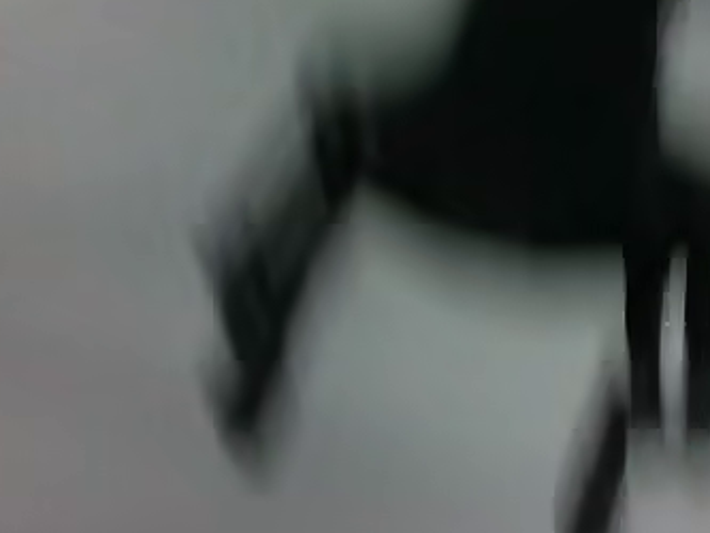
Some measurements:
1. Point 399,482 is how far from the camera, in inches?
16.0 inches
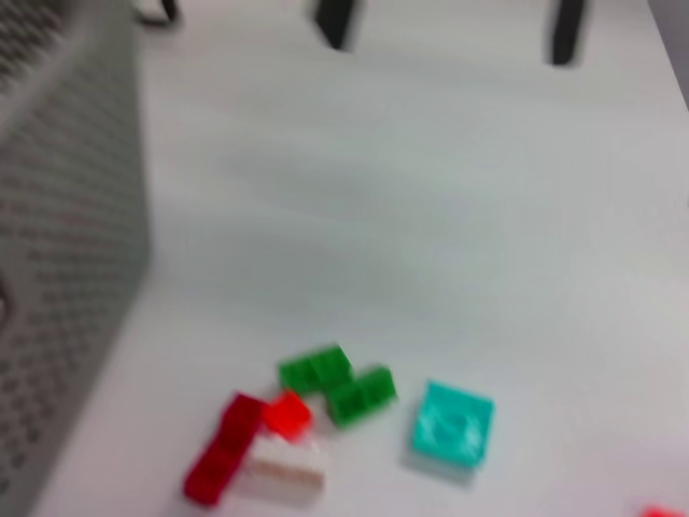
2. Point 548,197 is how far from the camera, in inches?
16.9 inches
